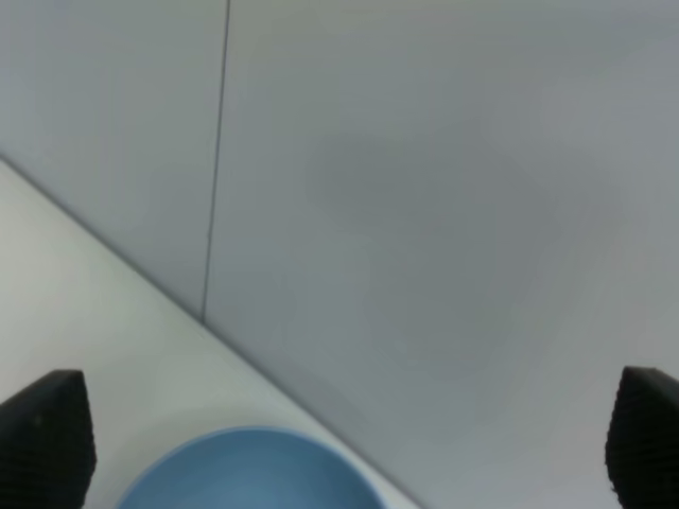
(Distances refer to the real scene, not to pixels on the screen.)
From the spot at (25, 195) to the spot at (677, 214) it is 67 centimetres.
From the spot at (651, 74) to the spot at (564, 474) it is 26 centimetres.
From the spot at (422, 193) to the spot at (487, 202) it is 5 centimetres.
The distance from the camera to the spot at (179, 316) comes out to 65 centimetres.
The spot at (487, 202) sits 39 centimetres from the camera.
